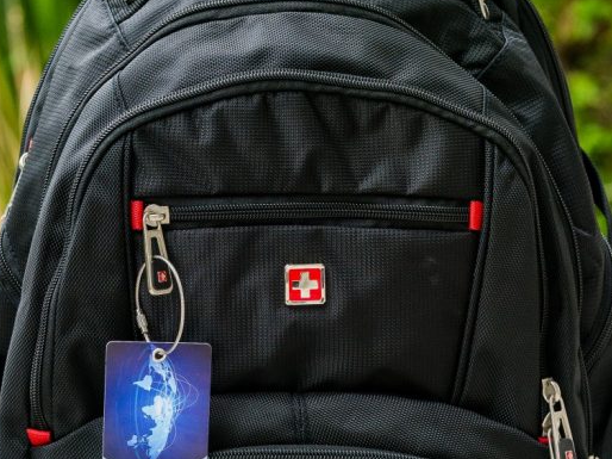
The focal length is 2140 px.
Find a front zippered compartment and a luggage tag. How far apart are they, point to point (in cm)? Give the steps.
Front zippered compartment: pixel (318, 80), depth ≈ 110.6 cm
Luggage tag: pixel (155, 417), depth ≈ 111.1 cm
Gap across the image ≈ 19.4 cm
Depth gap = 111.1 − 110.6 = 0.5 cm
Total distance = √(gap across the image² + depth gap²) = √(19.4² + 0.5²) = 19.4 cm
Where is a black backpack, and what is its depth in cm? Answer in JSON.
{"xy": [335, 364], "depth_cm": 111.7}
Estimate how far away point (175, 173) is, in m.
1.11
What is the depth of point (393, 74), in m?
1.12
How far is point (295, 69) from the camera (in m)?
1.11
